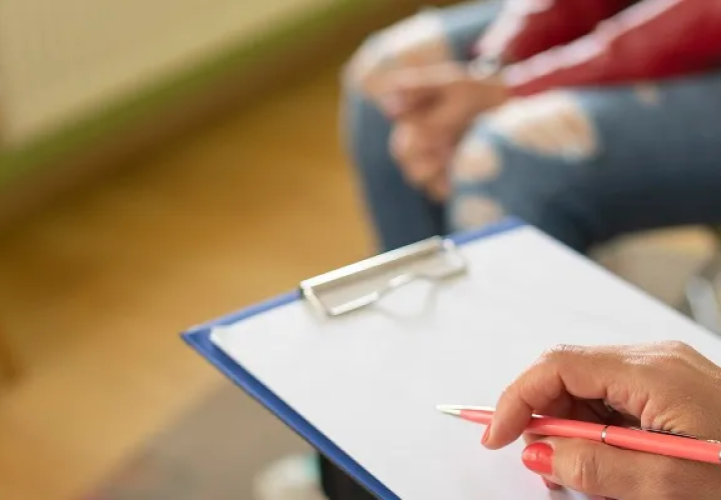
Of the two, point (x=433, y=267) and point (x=675, y=80), the one nearest the camera is point (x=433, y=267).
The camera is separated from the metal clipboard clip seen at (x=383, y=276) by 104.5cm.
The direct distance between point (x=423, y=398) and the metal clipboard clip seen at (x=383, y=276) works out to 11.7cm.
From point (x=262, y=347) to point (x=675, y=80) it is 45.4cm.
As far as I can tell, point (x=423, y=398) is 95.7cm from the camera.
Point (x=262, y=347) appears at a camera distance of 98.2cm.
